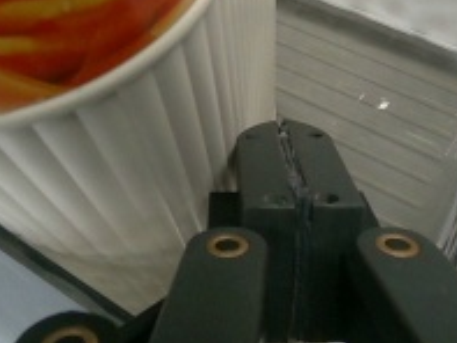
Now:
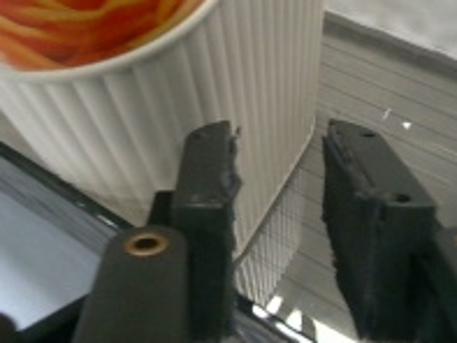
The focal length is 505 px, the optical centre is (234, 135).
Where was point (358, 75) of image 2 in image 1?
[330, 61]
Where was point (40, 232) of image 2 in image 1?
out of view
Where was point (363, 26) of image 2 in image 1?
[335, 8]
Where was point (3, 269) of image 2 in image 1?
out of view
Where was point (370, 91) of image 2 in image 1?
[343, 79]
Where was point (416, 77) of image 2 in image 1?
[393, 64]
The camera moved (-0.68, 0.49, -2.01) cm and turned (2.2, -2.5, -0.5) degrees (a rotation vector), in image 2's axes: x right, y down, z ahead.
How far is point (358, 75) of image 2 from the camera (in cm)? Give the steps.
In image 1: (330, 61)
Lens distortion: small
Corrected for the turn = (330, 61) rotated by (-2.2, 2.5, 0.5) degrees = (353, 81)
Parallax in y = 81 - 75 = 6 px, too small to triangulate
Estimated depth ≈ 22.0 cm
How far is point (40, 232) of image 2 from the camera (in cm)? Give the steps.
In image 1: out of view, so can't triangulate
Estimated depth ≈ 19.1 cm
